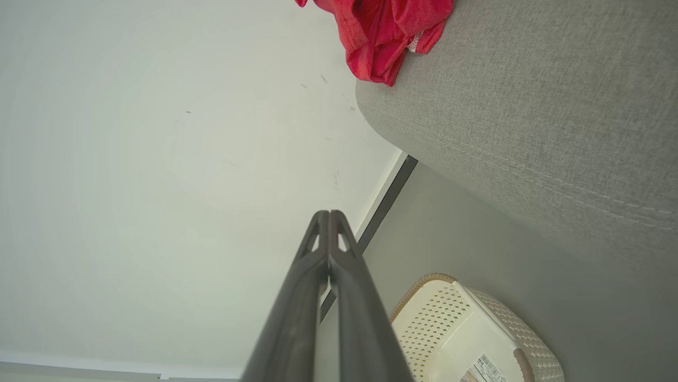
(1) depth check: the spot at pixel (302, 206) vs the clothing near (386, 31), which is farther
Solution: The spot at pixel (302, 206) is more distant.
